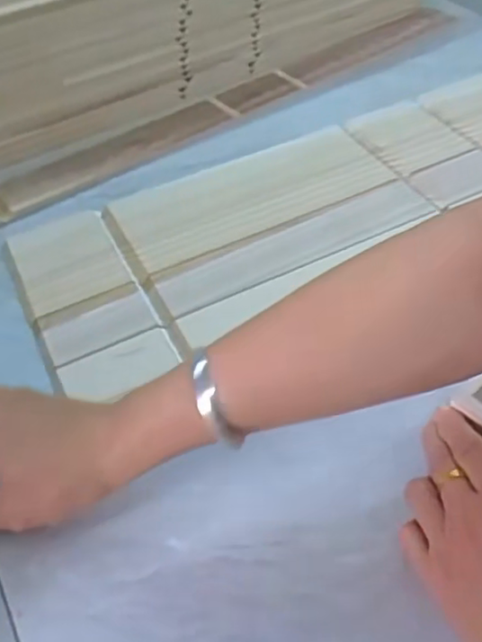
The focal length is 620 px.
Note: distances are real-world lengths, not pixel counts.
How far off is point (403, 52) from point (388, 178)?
28.1 centimetres

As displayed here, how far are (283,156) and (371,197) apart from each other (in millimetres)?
108

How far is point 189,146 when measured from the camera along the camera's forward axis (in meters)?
0.67

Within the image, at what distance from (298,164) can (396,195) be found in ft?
0.35

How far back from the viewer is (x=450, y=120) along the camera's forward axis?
26.09 inches

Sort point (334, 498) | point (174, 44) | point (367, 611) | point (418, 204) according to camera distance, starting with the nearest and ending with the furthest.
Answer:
point (367, 611)
point (334, 498)
point (418, 204)
point (174, 44)

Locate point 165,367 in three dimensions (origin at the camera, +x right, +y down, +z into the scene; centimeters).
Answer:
(-5.7, 3.5, 47.4)

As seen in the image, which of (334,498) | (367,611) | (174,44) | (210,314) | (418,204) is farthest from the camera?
(174,44)

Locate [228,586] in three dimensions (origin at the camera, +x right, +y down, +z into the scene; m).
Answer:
(-0.007, 0.158, 0.370)

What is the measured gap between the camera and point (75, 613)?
366 millimetres

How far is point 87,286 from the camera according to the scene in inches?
20.98

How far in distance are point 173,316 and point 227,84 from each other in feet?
1.30

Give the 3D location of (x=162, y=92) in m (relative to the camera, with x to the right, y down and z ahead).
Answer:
(-0.093, -0.272, 0.728)

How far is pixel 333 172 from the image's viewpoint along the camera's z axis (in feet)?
2.02

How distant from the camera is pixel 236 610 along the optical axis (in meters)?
0.36

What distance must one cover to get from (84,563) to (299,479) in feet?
0.47

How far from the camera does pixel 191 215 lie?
0.59 m

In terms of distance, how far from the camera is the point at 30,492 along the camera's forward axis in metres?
0.33

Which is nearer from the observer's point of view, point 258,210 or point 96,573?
point 96,573

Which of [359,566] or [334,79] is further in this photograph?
[334,79]

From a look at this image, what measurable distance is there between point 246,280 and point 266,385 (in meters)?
0.21

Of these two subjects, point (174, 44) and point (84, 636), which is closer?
point (84, 636)

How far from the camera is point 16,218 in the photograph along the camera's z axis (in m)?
0.61
